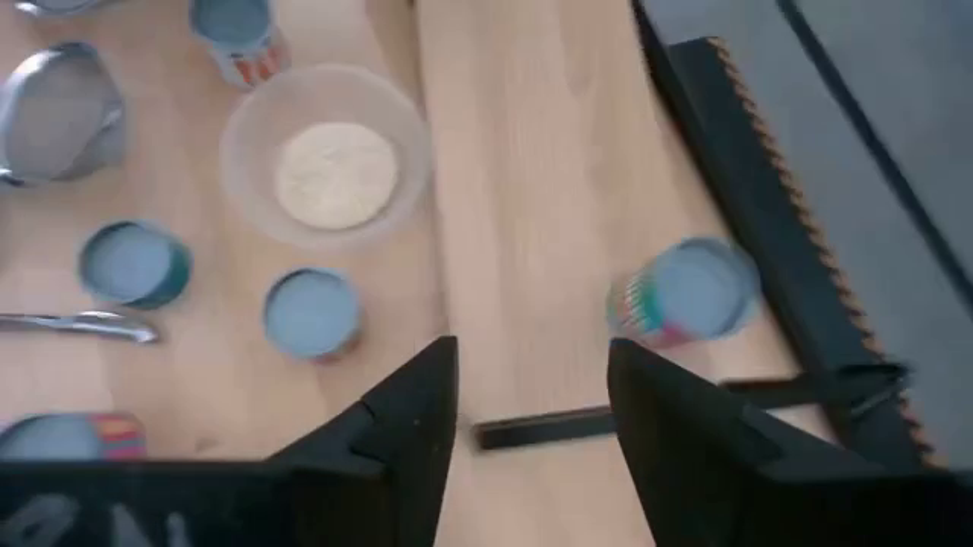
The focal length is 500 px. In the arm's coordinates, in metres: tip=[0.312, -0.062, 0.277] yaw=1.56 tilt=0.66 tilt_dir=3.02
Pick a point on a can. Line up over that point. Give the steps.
Can: pixel (684, 301)
Going straight down, the gripper lands at: (471, 403)
Gap right in the picture ≈ 0.125 m
Gap up in the picture ≈ 0.056 m
Picture right, in the arm's axes = (cos(yaw), sin(yaw)) = (cos(1.56), sin(1.56)) = (0.011, 1.000)
Picture up, in the arm's axes = (-sin(yaw), cos(yaw)) = (-1.000, 0.011)
Move = gap right * picture right + gap up * picture up = 0.125 * (0.011, 1.000) + 0.056 * (-1.000, 0.011) = (-0.055, 0.126) m
New position = tip + move = (0.312, -0.062) + (-0.055, 0.126) = (0.257, 0.064) m
Length of the move = sqrt((-0.055)^2 + 0.126^2) = 0.137 m
Lined up before the move (within 0.02 m)? 0.137 >= 0.02, so no
